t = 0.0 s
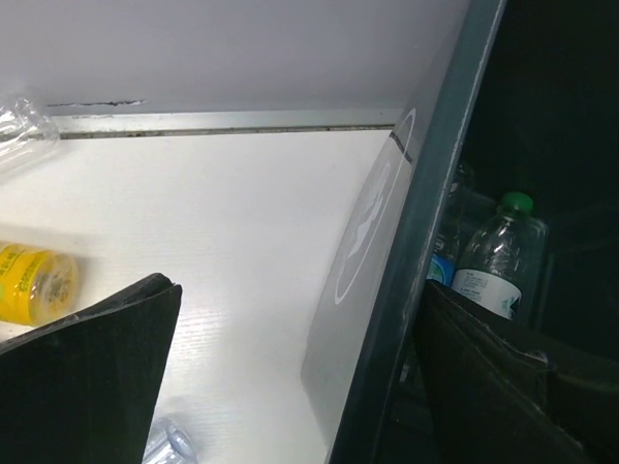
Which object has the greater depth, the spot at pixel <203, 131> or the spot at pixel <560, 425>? the spot at pixel <203, 131>
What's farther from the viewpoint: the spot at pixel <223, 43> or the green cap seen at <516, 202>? the green cap seen at <516, 202>
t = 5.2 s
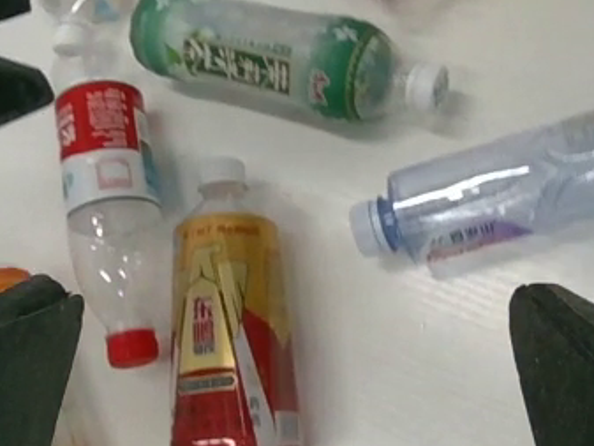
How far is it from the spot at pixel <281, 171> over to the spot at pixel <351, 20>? 114 millimeters
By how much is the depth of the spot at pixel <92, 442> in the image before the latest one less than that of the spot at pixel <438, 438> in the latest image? 344 millimeters
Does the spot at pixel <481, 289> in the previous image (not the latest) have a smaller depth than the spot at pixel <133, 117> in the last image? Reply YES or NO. YES
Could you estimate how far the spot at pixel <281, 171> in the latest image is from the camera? 514 millimeters
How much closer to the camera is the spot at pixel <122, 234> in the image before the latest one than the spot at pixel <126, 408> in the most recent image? 74 millimeters
